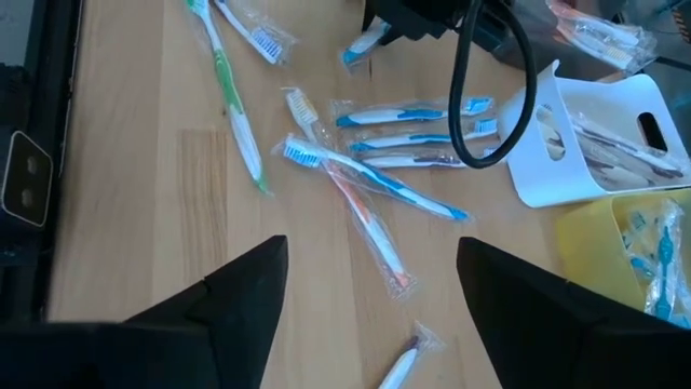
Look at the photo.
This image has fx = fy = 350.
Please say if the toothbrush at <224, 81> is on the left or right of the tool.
Left
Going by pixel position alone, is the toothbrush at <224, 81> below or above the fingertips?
Above
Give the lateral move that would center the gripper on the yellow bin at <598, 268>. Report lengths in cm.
23.9 centimeters to the right
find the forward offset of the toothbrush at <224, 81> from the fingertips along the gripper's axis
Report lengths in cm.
19.2 centimeters
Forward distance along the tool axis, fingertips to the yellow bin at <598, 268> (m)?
0.199 meters
